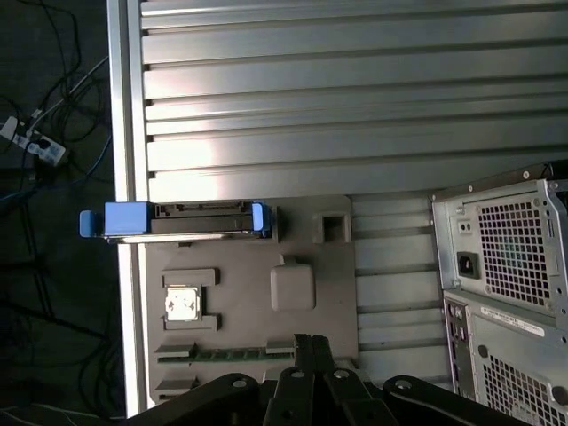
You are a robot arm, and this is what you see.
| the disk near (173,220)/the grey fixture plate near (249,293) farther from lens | grey fixture plate |
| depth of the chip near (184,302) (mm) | 351 |
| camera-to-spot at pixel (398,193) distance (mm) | 376 |
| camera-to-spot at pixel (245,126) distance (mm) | 379 |
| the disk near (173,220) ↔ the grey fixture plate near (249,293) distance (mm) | 167 |
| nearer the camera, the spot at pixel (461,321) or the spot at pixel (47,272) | spot at pixel (461,321) |
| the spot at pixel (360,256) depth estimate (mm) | 372 |
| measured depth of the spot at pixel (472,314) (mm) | 308 |
